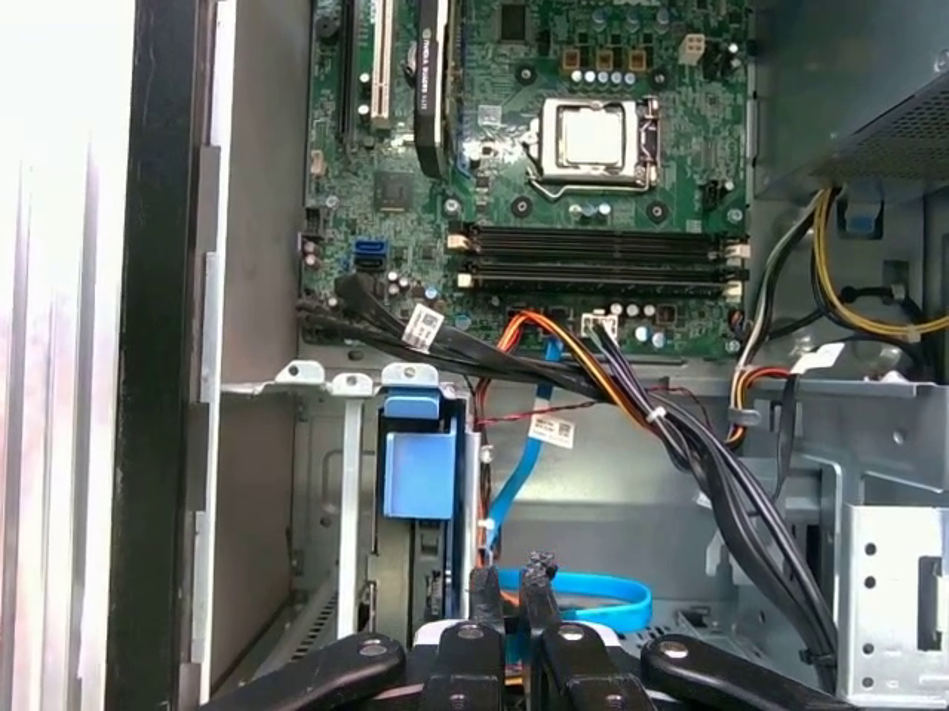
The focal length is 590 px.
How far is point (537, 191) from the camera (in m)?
0.323
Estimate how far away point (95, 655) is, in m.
0.337
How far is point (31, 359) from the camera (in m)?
0.339
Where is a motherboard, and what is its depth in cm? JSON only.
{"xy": [519, 154], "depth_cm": 32.4}
